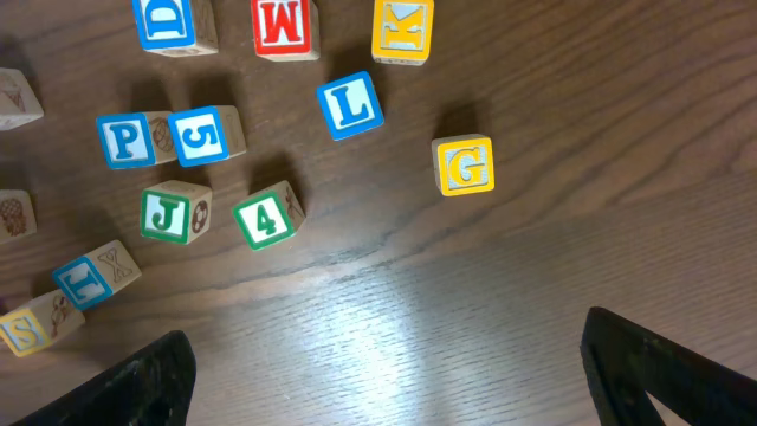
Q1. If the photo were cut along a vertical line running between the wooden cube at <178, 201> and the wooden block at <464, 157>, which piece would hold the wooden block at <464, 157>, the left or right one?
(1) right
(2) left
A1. 1

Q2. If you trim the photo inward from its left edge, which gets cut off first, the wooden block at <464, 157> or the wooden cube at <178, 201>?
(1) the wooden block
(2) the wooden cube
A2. 2

